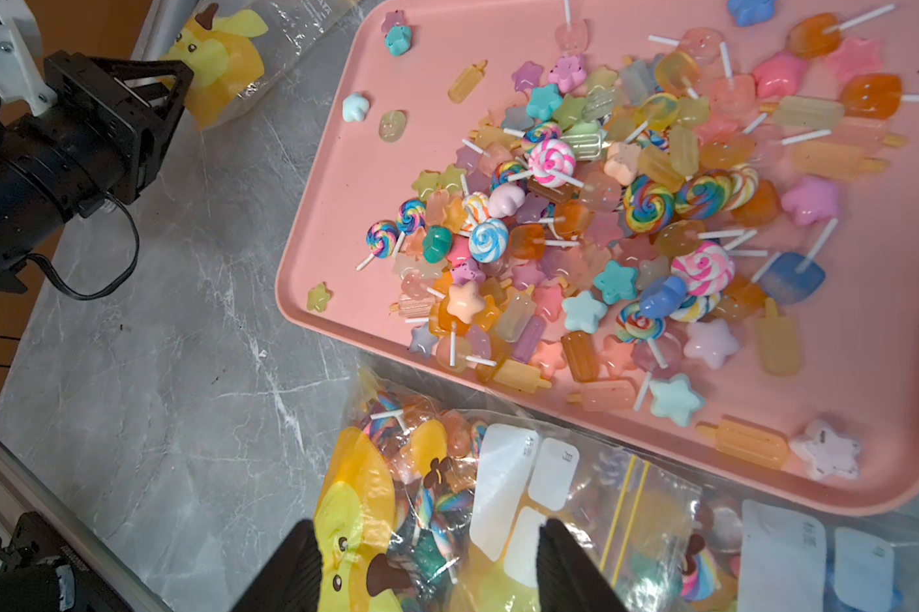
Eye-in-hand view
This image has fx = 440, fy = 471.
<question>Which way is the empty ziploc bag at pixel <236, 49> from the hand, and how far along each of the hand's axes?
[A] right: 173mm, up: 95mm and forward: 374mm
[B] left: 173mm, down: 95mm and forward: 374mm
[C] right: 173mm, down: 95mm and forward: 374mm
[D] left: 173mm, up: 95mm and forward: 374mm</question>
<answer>D</answer>
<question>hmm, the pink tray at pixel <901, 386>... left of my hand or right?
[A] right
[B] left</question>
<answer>A</answer>
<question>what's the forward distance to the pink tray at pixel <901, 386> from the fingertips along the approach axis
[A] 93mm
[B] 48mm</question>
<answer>A</answer>
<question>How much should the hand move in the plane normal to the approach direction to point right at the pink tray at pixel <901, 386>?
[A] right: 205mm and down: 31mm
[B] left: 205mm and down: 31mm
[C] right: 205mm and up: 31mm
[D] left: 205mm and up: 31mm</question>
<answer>A</answer>
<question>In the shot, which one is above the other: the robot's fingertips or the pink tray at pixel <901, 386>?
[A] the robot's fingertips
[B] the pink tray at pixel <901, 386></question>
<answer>B</answer>
